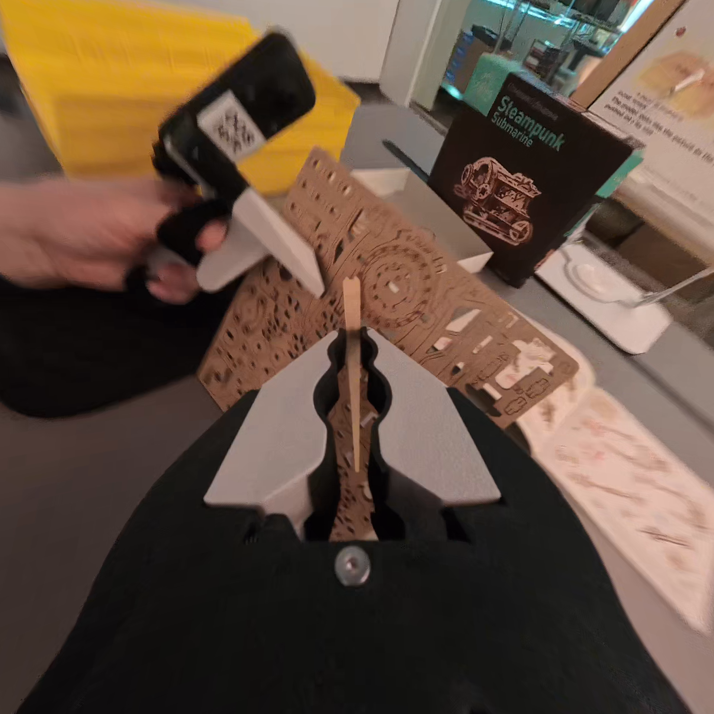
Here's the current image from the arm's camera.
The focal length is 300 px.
what is distance of the surface at 360,634 to the camera 0.04 m
what is distance of the surface at 199,316 to the camera 0.25 m
what is distance of the surface at 87,35 to the camera 0.32 m
what is distance of the surface at 605,673 to the camera 0.04 m
what is distance of the surface at 165,408 to the camera 0.22 m
